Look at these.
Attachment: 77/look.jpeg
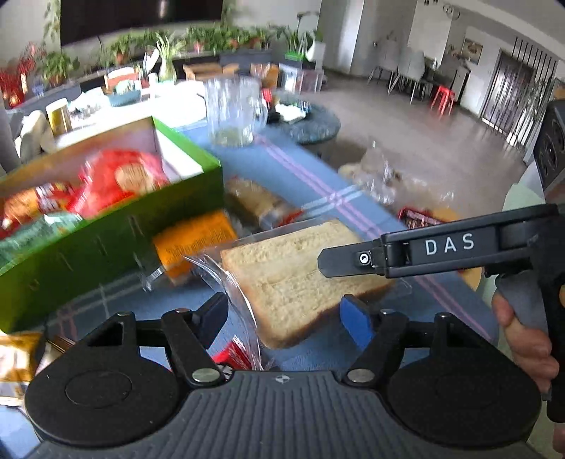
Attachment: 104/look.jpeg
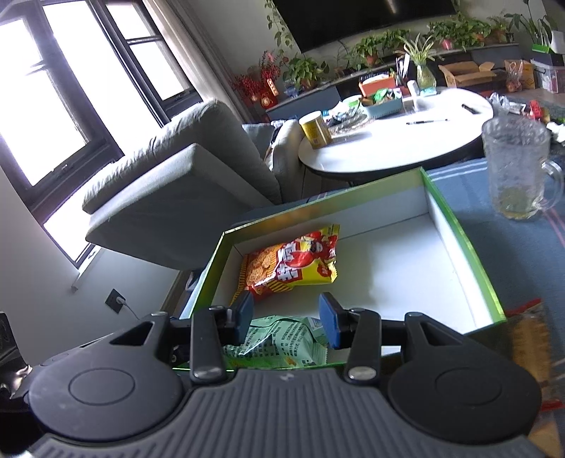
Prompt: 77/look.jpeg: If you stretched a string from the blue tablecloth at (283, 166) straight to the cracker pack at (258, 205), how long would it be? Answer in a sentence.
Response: The actual distance between the blue tablecloth at (283, 166) and the cracker pack at (258, 205) is close to 0.119 meters.

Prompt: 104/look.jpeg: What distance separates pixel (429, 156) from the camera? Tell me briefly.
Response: The z-distance from the camera to pixel (429, 156) is 0.542 meters.

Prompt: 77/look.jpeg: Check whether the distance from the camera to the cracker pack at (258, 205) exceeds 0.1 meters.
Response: yes

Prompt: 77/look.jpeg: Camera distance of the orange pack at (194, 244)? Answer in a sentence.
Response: Relative to the camera, the orange pack at (194, 244) sits at a depth of 0.202 meters.

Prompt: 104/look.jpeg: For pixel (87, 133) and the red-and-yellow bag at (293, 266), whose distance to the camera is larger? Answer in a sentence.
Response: Comparing the red-and-yellow bag at (293, 266) and pixel (87, 133), the more distant object is pixel (87, 133).

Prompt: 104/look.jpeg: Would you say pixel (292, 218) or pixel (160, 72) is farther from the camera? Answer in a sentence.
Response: In terms of distance to the camera, between pixel (292, 218) and pixel (160, 72) the larger belongs to pixel (160, 72).

